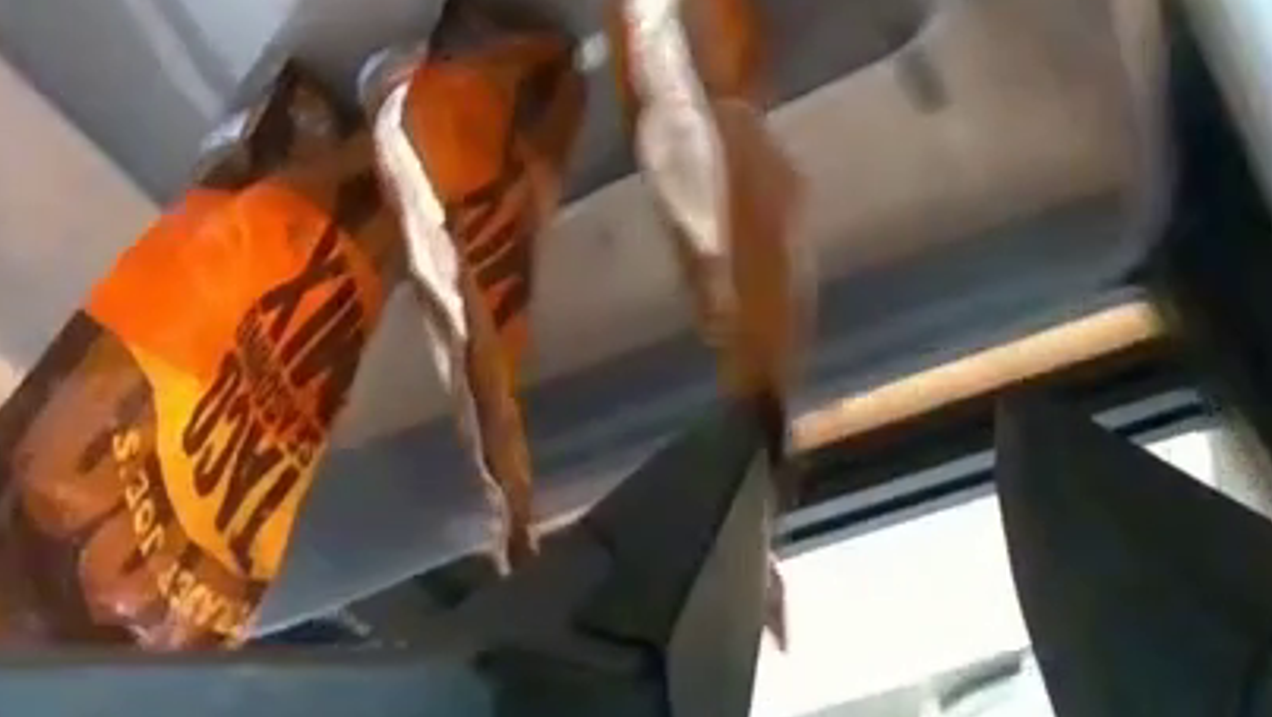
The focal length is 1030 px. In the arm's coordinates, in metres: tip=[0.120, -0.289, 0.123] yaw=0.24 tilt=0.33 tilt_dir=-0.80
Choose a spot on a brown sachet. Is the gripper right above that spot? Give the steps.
Brown sachet: pixel (96, 538)
Going straight down, the gripper lands at: (728, 21)
Offset right in the image: about -0.093 m
Offset up in the image: about -0.022 m
Image right, in the arm's axes = (cos(yaw), sin(yaw)) = (cos(0.24), sin(0.24)) = (0.971, 0.238)
Image up, in the arm's axes = (-sin(yaw), cos(yaw)) = (-0.238, 0.971)
Move = offset right * image right + offset up * image up = -0.093 * (0.971, 0.238) + (-0.022) * (-0.238, 0.971) = (-0.085, -0.043) m
Goal = tip + move = (0.120, -0.289) + (-0.085, -0.043) = (0.035, -0.332) m
Distance to move = sqrt((-0.085)^2 + (-0.043)^2) = 0.095 m
Lined up (within 0.02 m)? 0.095 >= 0.02, so no
